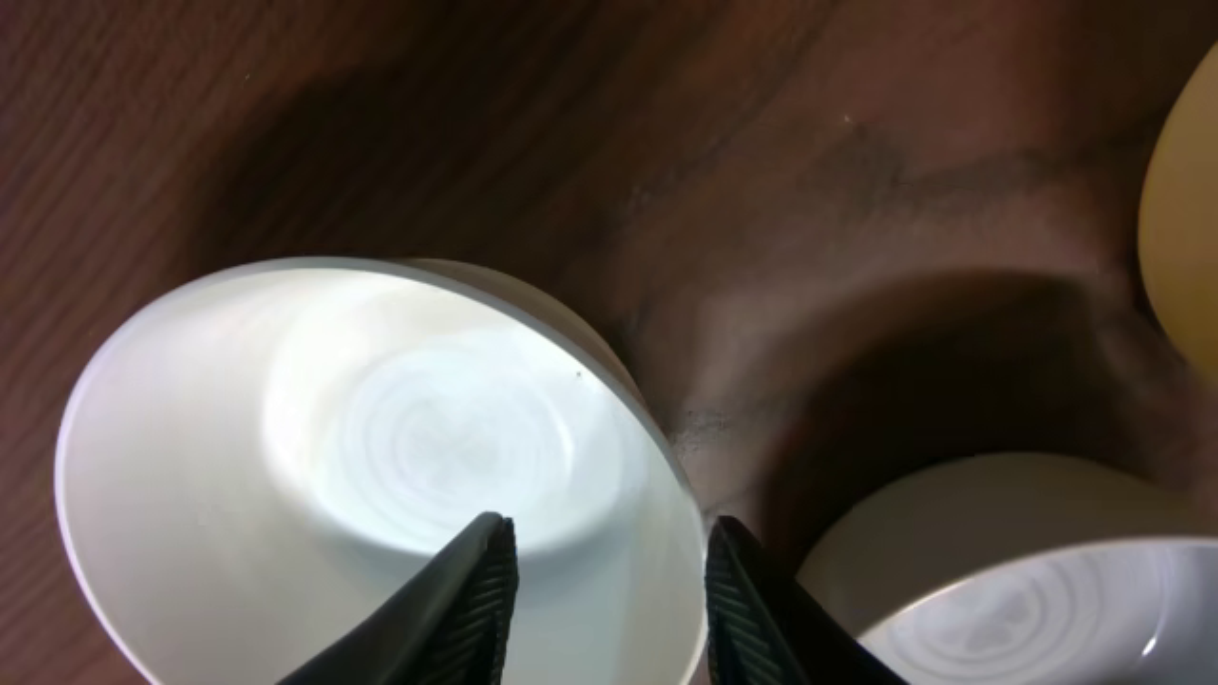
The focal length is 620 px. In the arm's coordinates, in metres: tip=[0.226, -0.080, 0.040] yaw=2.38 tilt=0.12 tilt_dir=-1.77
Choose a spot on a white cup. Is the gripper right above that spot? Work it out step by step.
White cup: at (332, 402)
Spot straight below the gripper: (617, 428)
Offset right in the picture ≈ -0.066 m
Offset up in the picture ≈ 0.003 m
Picture right, in the arm's axes = (cos(yaw), sin(yaw)) = (cos(2.38), sin(2.38)) = (-0.724, 0.690)
Picture up, in the arm's axes = (-sin(yaw), cos(yaw)) = (-0.690, -0.724)
Move = offset right × picture right + offset up × picture up = -0.066 × (-0.724, 0.690) + 0.003 × (-0.690, -0.724) = (0.046, -0.048) m
Goal = tip + move = (0.226, -0.080) + (0.046, -0.048) = (0.272, -0.128) m
Distance to move = √(0.046² + (-0.048)²) = 0.066 m
Lined up (within 0.02 m)? 0.066 ≥ 0.02, so no
